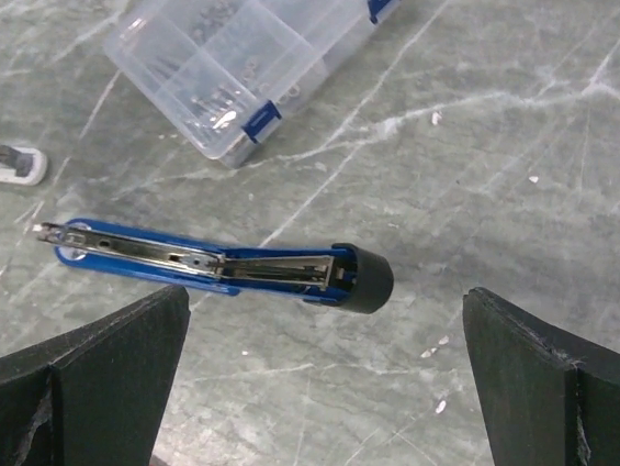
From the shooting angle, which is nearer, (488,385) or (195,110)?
(488,385)

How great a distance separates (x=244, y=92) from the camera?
1.035ft

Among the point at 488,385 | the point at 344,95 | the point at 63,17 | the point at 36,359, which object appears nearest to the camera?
the point at 36,359

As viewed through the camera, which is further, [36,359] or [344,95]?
[344,95]

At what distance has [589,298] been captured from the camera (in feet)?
0.886

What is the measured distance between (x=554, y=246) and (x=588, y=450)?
23.9 centimetres

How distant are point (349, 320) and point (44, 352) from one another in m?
0.225

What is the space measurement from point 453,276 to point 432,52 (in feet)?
0.530

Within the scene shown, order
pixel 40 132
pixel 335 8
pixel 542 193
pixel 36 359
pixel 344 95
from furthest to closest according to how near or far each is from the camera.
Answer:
1. pixel 40 132
2. pixel 344 95
3. pixel 335 8
4. pixel 542 193
5. pixel 36 359

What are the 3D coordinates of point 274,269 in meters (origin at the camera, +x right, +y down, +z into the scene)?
(-0.017, 0.018, 0.240)

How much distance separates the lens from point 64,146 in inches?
15.77

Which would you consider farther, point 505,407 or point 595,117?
point 595,117

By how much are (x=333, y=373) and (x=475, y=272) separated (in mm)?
110

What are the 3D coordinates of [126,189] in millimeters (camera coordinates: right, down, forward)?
(-139, -33, 374)

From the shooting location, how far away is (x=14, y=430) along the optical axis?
74 mm

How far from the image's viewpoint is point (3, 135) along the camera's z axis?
42.0cm

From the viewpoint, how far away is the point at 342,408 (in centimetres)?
29.3

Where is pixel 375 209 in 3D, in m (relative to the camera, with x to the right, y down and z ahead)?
(0.045, -0.016, 0.318)

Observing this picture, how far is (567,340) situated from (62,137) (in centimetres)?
41.4

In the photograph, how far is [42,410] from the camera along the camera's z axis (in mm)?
81

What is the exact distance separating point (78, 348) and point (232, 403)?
0.767 feet

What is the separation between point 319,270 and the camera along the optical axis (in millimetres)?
208

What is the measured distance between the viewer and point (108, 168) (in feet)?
1.259
